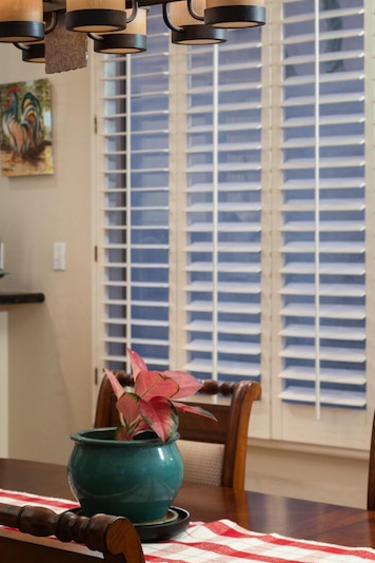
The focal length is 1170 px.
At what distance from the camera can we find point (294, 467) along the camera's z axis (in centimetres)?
413

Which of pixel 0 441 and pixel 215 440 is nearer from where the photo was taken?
pixel 215 440

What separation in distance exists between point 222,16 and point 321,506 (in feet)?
3.42

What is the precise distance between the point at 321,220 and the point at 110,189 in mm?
1019

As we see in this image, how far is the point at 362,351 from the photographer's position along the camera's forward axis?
389 cm

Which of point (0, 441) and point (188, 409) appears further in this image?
point (0, 441)

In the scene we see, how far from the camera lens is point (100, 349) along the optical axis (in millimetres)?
4701

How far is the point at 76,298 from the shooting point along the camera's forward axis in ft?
15.7

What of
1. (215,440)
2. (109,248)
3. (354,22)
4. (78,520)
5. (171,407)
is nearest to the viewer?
(78,520)

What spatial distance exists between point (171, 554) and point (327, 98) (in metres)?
2.23

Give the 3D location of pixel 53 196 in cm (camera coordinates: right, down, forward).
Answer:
(-56, -35, 487)

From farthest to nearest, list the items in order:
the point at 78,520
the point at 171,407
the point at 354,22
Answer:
the point at 354,22, the point at 171,407, the point at 78,520

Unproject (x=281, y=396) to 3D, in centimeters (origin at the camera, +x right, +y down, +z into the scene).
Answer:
(32, 39, 407)

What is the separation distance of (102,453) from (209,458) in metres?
0.73

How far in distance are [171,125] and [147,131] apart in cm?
13

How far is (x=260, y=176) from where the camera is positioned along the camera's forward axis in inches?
164

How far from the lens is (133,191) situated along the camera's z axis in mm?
4541

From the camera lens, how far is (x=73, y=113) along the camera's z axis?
4766 mm

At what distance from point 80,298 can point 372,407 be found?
143cm

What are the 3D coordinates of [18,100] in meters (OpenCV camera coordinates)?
(-0.72, -0.77, 4.93)

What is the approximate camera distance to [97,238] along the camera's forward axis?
4.69 m

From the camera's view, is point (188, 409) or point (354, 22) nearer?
point (188, 409)

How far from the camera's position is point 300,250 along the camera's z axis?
4016 mm
